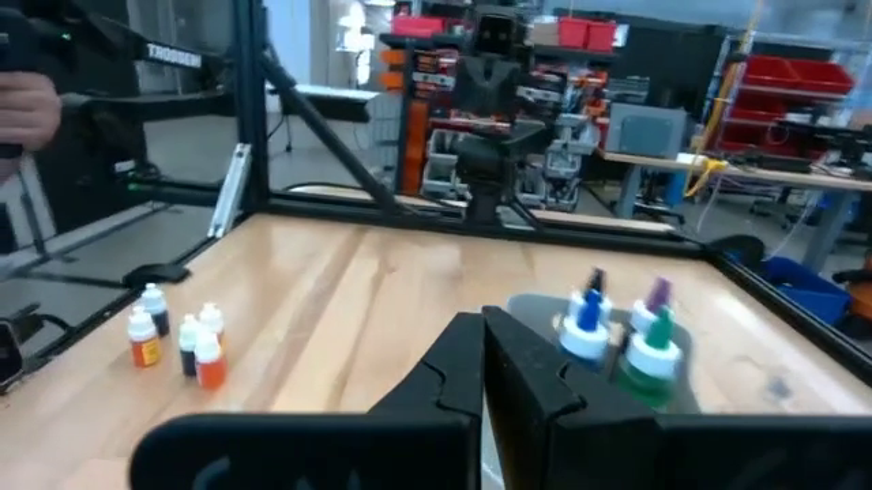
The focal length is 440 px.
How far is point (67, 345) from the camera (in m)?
0.363
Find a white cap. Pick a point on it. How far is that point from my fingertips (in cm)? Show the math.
Where the fingertips would meet: pixel (481, 322), depth ≈ 10.9 cm
White cap: pixel (141, 325), depth ≈ 33.9 cm
Ahead = object depth − fingertip depth = 33.9 − 10.9 = 23.0 cm
Right of the fingertips ≈ -24.1 cm
Down from the fingertips ≈ 4.3 cm
Total distance = √(ahead² + right² + down²) = √(23.0² + (-24.1)² + 4.3²) = 33.6 cm
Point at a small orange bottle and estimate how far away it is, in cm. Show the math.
Pixel: (207, 351)
Opposite edges: (208, 332), (213, 389)
Size in the image = √((213 − 208)² + (389 − 332)²) = 57 px
Physical size ≈ 4.4 cm
Distance from the camera = focal length × physical size ÷ size in the image = 440 × 4.4 ÷ 57 = 34.0 cm
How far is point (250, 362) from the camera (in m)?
0.367
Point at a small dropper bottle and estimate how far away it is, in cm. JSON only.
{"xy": [582, 332], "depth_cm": 27.5}
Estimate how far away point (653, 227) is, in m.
0.782
